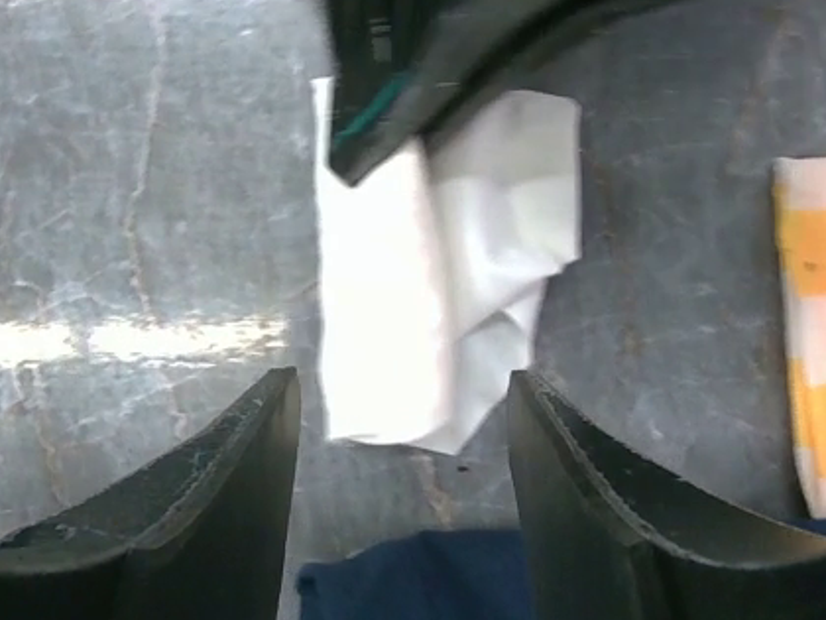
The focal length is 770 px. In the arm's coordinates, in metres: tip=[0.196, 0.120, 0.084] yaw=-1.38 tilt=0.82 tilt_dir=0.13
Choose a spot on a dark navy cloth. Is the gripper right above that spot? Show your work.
Dark navy cloth: pixel (423, 619)
Going straight down, the gripper lands at: (391, 365)
Offset right in the picture ~ 0.009 m
Offset up in the picture ~ -0.071 m
Picture right, in the arm's axes = (cos(yaw), sin(yaw)) = (cos(-1.38), sin(-1.38)) = (0.190, -0.982)
Picture up, in the arm's axes = (-sin(yaw), cos(yaw)) = (0.982, 0.190)
Move = offset right * picture right + offset up * picture up = 0.009 * (0.190, -0.982) + (-0.071) * (0.982, 0.190) = (-0.068, -0.022) m
Goal = tip + move = (0.196, 0.120) + (-0.068, -0.022) = (0.128, 0.098) m
Length of the move = sqrt((-0.068)**2 + (-0.022)**2) = 0.071 m
Lined up (within 0.02 m)? 0.071 >= 0.02, so no
